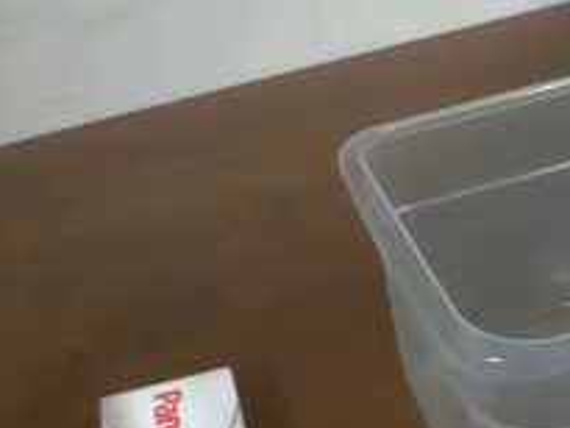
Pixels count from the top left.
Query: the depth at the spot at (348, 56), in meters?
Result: 0.640 meters
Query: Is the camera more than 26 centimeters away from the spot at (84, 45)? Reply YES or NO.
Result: YES
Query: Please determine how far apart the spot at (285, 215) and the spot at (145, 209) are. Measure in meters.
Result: 0.084 meters
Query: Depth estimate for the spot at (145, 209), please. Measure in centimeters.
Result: 50.5 centimeters
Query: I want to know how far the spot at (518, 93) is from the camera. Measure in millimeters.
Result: 322 millimeters
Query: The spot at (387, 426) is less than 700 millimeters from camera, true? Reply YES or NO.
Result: YES
